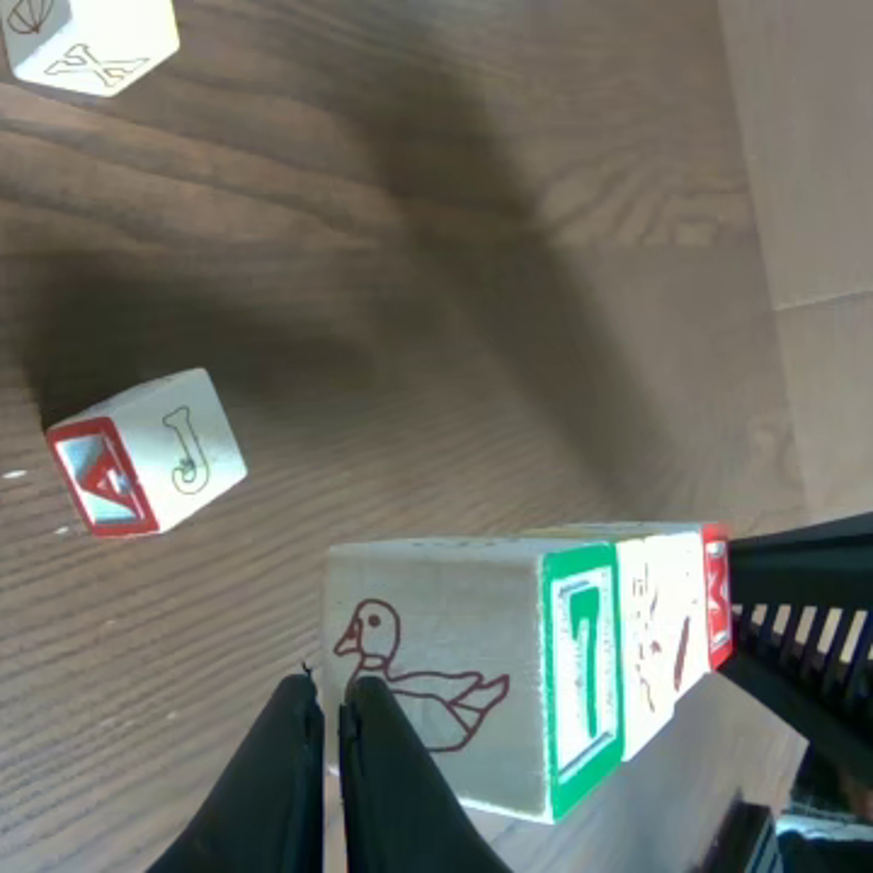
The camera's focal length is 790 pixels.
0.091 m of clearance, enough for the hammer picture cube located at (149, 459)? Yes
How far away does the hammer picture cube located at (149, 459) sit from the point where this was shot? 0.176 m
